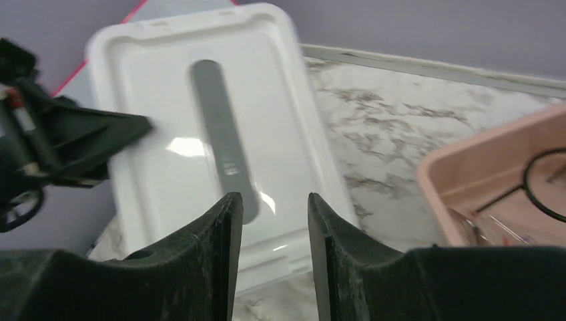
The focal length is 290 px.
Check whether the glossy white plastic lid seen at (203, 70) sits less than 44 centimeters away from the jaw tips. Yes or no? Yes.
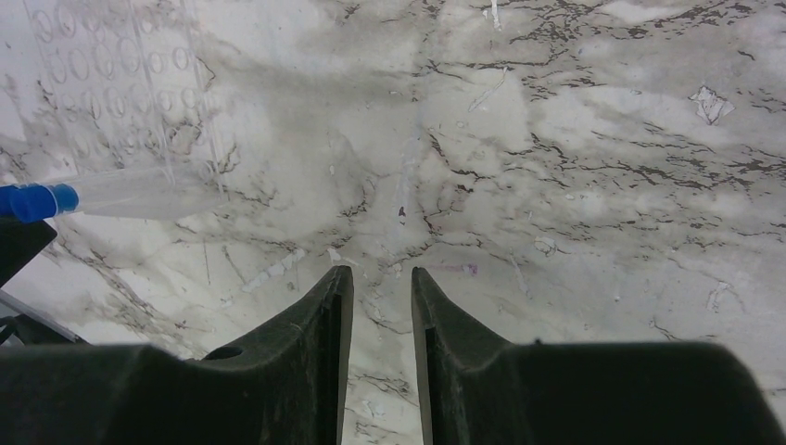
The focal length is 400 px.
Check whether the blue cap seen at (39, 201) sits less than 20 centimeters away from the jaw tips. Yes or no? Yes.
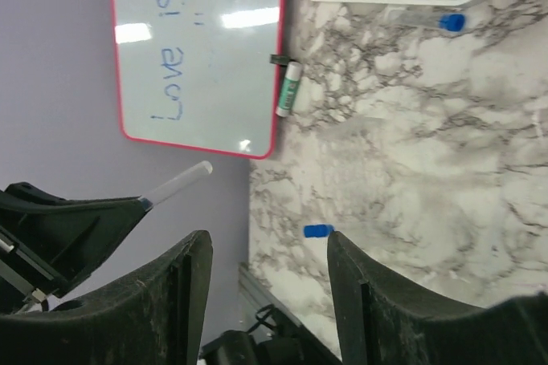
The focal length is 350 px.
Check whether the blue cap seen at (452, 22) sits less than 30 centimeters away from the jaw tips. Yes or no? Yes.
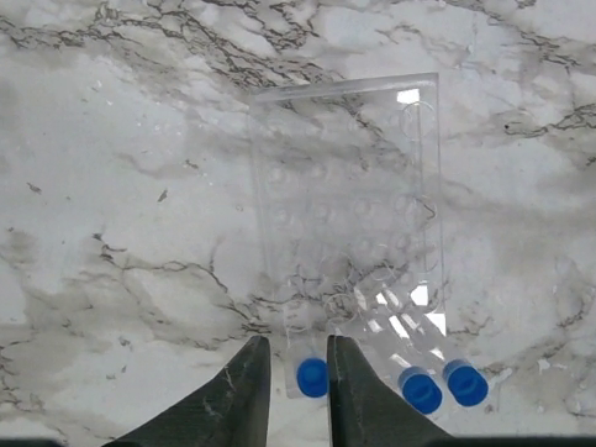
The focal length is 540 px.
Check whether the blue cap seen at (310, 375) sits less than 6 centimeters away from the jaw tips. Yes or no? Yes.
